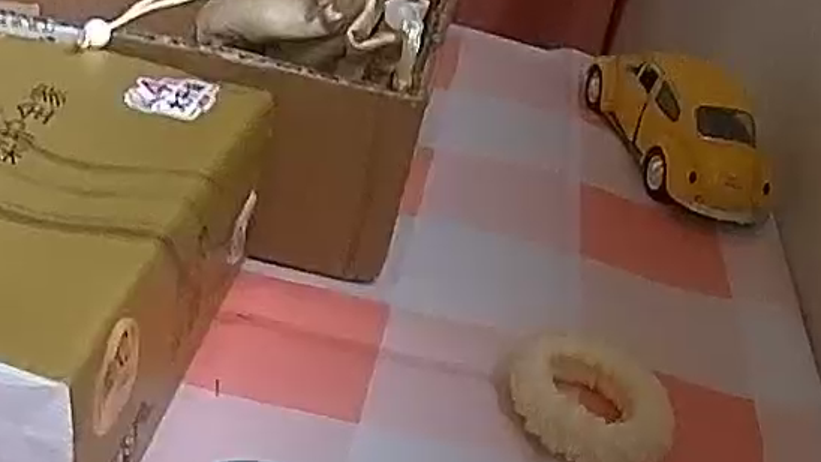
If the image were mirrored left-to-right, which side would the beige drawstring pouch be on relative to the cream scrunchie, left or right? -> Right
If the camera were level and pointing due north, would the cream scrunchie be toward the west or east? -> East
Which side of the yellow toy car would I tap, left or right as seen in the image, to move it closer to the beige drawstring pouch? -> Right
